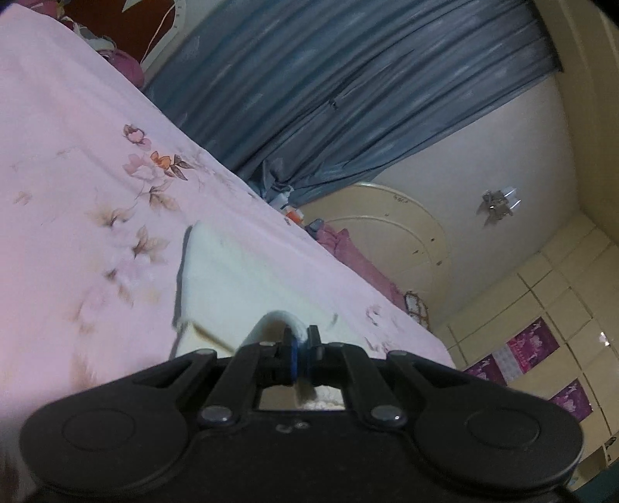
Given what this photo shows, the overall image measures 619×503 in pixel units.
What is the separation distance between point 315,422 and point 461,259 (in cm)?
256.2

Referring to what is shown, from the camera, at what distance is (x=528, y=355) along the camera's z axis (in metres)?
1.934

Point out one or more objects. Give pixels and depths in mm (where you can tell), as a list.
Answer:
- small pale cream cloth (236, 282): 345 mm
- pink flowered bedsheet (58, 174)
- round cream panel (391, 231): 1954 mm

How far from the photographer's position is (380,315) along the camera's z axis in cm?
71.2

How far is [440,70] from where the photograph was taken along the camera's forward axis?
1276mm

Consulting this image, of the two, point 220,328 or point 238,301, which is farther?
point 238,301

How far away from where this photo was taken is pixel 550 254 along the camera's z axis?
216.7cm

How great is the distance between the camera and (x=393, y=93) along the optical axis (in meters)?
1.370

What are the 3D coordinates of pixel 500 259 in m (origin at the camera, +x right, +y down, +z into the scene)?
(1.891, -0.030, 2.288)

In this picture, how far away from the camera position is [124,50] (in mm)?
1002

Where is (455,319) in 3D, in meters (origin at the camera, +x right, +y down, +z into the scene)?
(1.605, 0.599, 2.683)

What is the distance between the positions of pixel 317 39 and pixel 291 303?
55.15 inches

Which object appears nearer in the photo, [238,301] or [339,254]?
[238,301]

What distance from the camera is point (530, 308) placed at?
2119 mm

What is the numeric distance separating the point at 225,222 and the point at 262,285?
4.28 inches

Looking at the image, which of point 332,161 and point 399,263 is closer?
point 332,161

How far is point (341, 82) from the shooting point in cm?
130.1

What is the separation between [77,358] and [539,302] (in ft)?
10.248
